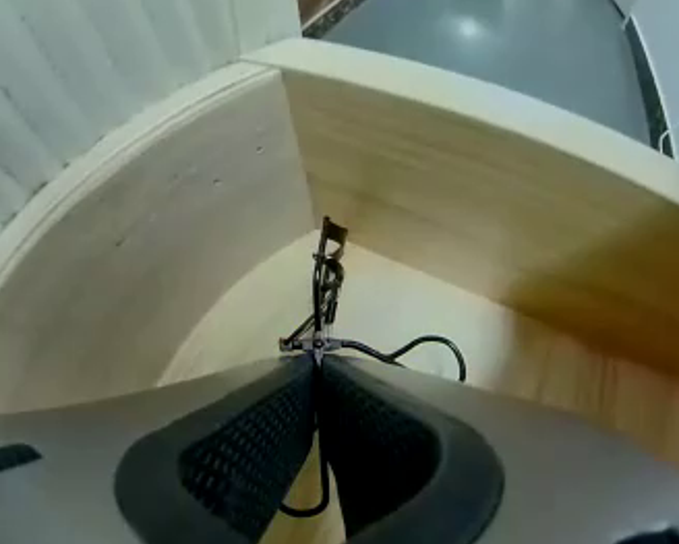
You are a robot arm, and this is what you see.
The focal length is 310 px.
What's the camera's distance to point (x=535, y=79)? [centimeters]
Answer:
95.0 cm.
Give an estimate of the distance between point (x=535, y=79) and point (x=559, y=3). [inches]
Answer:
39.3 in.
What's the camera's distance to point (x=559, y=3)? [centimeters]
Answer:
119.4 cm.
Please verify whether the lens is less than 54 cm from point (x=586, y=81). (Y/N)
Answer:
N.
